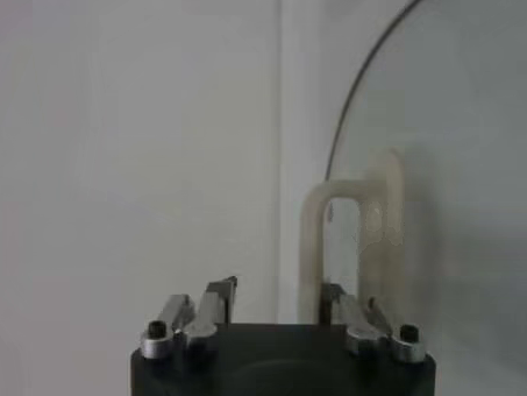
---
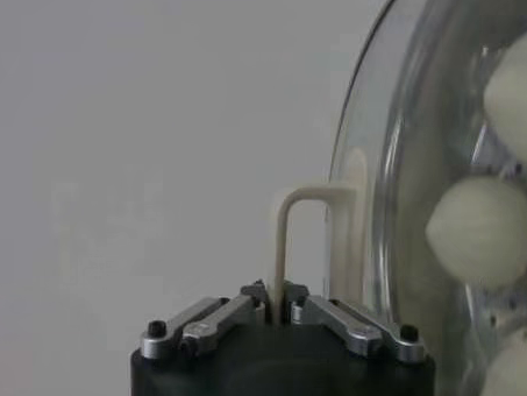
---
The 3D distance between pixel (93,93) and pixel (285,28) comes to 268 mm.
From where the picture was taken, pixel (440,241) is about 277 mm away.
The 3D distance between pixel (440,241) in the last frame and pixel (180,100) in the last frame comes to 369 mm.
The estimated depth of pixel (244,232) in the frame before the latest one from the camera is 502 mm.
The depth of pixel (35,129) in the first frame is 466 mm.
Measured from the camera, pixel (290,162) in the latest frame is 516 mm away.
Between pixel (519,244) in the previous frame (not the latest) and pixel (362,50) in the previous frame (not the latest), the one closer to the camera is pixel (519,244) in the previous frame (not the latest).
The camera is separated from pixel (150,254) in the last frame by 519 mm.
